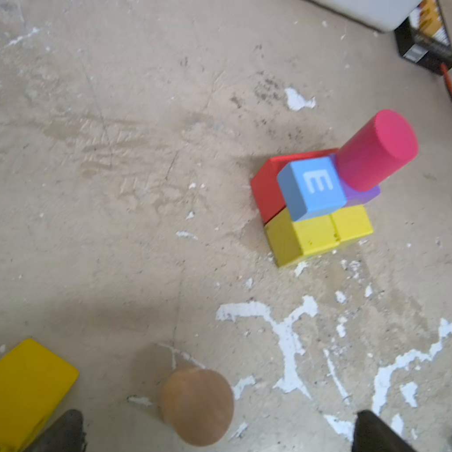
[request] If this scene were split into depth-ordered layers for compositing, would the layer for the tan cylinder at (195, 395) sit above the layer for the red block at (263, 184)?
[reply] yes
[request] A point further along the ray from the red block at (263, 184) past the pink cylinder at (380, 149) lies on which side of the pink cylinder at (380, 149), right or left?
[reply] right
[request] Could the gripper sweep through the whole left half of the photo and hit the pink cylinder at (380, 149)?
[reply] no
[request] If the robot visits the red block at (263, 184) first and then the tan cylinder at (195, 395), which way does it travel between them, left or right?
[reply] left
